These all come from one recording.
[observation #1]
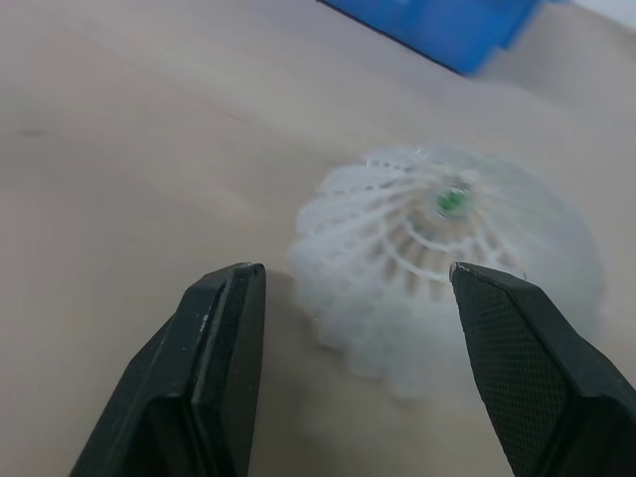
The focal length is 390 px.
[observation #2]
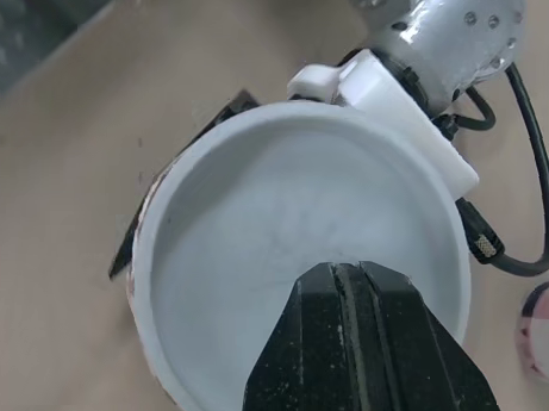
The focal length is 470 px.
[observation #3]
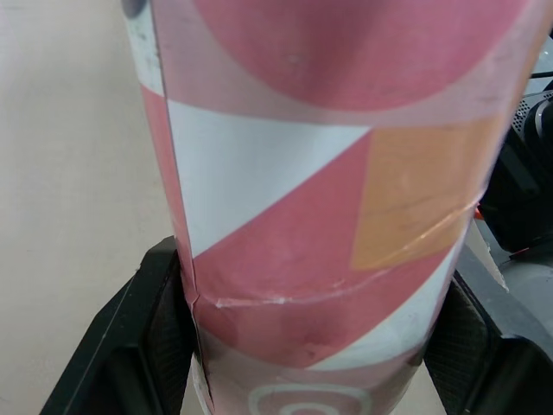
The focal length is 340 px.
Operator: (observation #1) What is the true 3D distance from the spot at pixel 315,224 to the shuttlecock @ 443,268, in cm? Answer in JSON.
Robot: {"estimate_cm": 4.4}
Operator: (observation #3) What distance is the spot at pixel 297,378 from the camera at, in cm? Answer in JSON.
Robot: {"estimate_cm": 6.3}
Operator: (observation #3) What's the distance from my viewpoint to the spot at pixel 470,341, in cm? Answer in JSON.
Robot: {"estimate_cm": 6.1}
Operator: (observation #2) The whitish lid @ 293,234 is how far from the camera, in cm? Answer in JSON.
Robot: {"estimate_cm": 10.8}
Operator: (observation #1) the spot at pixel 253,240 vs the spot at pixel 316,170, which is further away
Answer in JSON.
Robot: {"estimate": "spot at pixel 316,170"}
